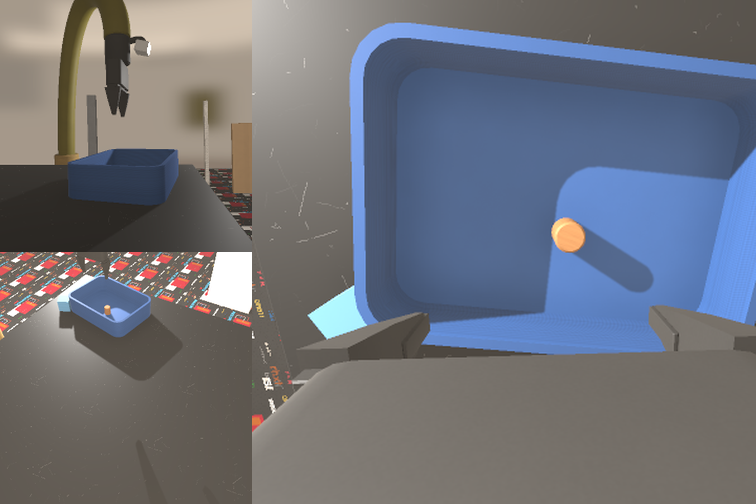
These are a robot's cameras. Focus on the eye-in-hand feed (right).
Query: how far left or right do the fingers have to go to be in line with the cylinder
Result: 2.2 centimeters to the right
Query: For the gripper to line up with the cylinder, what vertical move in the gripper frame is needed?
Result: 1.4 centimeters up
Query: How far ahead of the fingertips, along the gripper's axis, is the cylinder?
Result: About 11.6 centimeters
